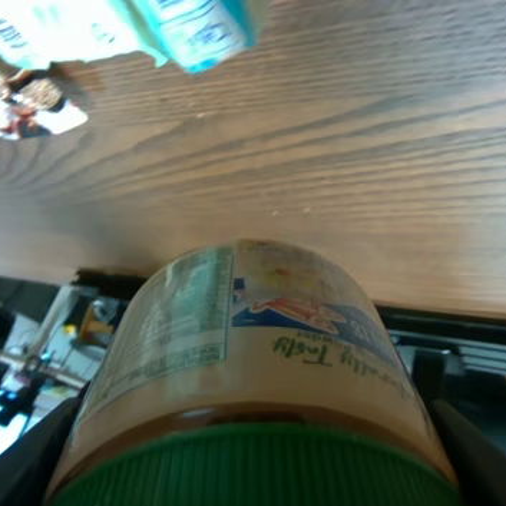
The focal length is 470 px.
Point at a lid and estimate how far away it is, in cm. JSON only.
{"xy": [241, 468], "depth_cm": 5.9}
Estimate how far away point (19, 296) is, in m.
3.738
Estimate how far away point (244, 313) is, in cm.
8.2
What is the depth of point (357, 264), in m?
0.310
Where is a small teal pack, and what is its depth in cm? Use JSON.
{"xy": [40, 33], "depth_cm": 17.4}
